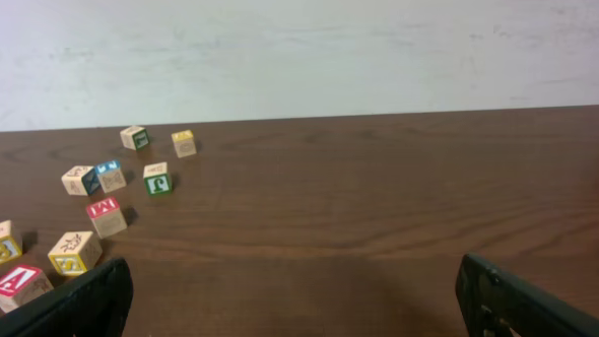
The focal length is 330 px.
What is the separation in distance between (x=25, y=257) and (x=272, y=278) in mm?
266

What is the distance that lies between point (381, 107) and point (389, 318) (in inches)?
16.45

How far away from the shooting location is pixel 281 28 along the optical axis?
1.744ft

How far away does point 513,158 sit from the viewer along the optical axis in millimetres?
460

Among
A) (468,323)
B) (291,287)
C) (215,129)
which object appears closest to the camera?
(468,323)

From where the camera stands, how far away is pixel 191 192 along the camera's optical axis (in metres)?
0.424

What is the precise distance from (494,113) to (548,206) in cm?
27.1

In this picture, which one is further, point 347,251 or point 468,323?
point 347,251

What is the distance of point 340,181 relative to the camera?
0.432 meters

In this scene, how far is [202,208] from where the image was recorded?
1.298 feet

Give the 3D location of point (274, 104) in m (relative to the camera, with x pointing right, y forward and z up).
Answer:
(-0.046, 0.600, 0.118)

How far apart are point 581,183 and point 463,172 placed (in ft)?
0.423

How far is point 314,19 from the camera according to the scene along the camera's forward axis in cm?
52.5

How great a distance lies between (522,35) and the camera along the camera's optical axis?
53.8 centimetres

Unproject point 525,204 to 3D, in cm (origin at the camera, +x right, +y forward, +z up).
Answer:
(25.3, 37.7, -4.0)

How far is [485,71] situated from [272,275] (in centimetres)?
50.9

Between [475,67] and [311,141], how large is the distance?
0.313 metres

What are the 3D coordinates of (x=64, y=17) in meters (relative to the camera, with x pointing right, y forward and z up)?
(-0.391, 0.525, 0.251)

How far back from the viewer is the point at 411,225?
355 millimetres

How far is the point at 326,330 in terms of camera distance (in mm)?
258

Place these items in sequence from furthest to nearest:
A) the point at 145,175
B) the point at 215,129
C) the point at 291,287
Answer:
the point at 215,129, the point at 145,175, the point at 291,287

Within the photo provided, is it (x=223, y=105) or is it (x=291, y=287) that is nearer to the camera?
(x=291, y=287)

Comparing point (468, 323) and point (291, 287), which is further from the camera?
point (291, 287)
